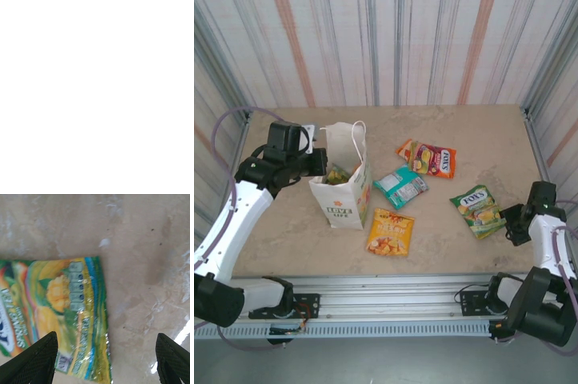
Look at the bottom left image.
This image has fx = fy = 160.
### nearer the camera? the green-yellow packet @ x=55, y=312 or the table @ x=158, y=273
That's the table.

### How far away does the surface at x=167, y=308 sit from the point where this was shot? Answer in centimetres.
About 12.6 cm.

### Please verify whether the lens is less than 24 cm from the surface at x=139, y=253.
Yes.

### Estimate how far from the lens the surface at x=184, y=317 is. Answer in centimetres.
Maybe 12.3 cm.

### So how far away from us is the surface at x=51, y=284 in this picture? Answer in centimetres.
I'd say 13.5 cm.

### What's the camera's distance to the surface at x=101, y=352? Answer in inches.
The surface at x=101, y=352 sits about 5.9 in away.

